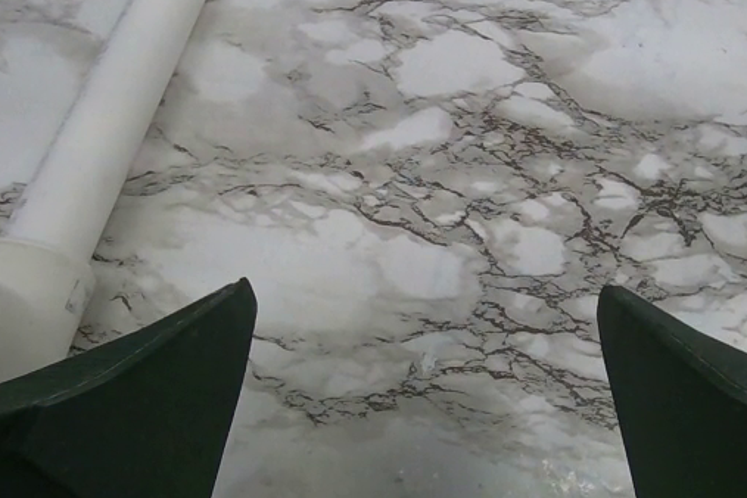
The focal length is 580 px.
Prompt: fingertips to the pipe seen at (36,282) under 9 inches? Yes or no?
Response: yes

